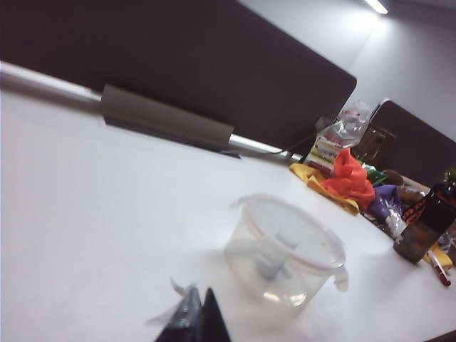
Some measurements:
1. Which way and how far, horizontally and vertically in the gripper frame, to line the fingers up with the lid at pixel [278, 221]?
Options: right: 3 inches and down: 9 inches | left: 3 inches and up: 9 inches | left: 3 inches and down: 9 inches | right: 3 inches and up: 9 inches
right: 3 inches and down: 9 inches
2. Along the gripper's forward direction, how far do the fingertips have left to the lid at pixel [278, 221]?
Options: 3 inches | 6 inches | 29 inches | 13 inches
13 inches
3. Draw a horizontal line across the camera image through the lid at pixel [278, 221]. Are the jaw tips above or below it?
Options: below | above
below
